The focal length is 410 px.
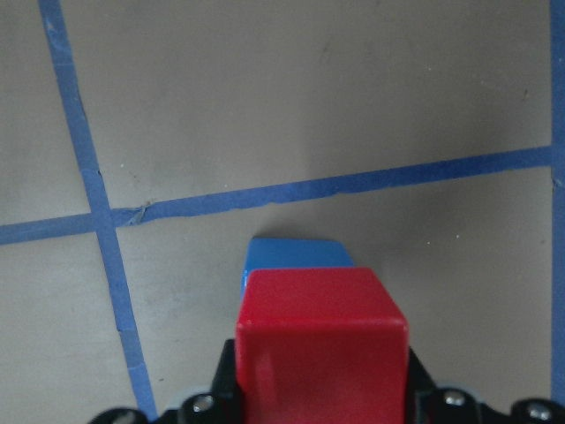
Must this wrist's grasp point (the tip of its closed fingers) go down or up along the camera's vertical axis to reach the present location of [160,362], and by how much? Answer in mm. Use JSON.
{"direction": "down", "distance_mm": 26}

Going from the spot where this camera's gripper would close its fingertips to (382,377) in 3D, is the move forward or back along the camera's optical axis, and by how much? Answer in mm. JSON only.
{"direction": "back", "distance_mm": 42}

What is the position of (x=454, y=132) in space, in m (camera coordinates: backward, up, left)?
(-0.205, 0.039, -0.085)

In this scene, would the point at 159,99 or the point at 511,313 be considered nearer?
the point at 159,99

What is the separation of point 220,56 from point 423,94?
0.10 m

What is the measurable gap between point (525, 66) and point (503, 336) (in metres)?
0.14

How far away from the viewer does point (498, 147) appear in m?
0.21

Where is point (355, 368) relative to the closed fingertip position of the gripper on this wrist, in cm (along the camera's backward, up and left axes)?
(4.3, 1.3, -0.8)

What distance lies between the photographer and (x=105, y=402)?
232 millimetres

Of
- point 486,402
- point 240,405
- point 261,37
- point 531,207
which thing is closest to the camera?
point 240,405

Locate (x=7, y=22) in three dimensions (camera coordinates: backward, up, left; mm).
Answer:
(-189, 88, 129)

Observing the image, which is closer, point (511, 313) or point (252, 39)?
point (252, 39)

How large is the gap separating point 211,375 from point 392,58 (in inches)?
7.57

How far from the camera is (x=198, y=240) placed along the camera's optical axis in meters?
0.21

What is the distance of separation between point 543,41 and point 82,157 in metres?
0.23

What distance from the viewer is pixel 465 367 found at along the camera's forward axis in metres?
0.23

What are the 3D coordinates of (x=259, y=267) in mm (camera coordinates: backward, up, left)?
(-182, -24, 11)

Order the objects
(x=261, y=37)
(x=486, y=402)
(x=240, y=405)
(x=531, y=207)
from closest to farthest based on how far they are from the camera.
(x=240, y=405) < (x=261, y=37) < (x=531, y=207) < (x=486, y=402)

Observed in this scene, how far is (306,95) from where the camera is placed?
0.20m

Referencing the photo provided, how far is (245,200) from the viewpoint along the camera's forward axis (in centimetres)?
21.0

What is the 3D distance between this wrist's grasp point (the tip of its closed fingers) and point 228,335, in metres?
0.08

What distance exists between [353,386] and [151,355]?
146mm

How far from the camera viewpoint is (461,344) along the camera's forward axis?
9.04 inches

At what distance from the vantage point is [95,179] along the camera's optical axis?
20.6 centimetres

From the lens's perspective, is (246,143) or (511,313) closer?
(246,143)

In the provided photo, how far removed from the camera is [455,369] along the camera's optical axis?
0.764 feet

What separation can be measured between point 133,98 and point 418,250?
16.3cm
